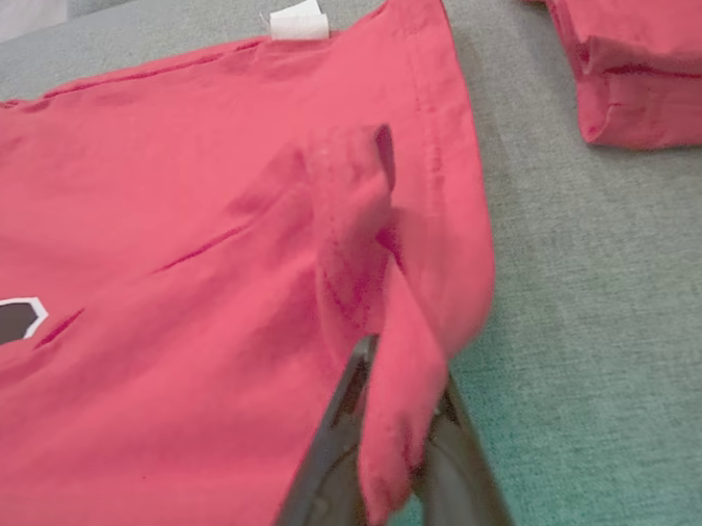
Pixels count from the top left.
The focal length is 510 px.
range to the spot at pixel [653, 457] = 5 inches
range to the spot at pixel [9, 31] = 56 inches
range to the spot at pixel [46, 135] = 9 inches
range to the spot at pixel [195, 346] = 5 inches
range to the spot at pixel [355, 112] = 8 inches
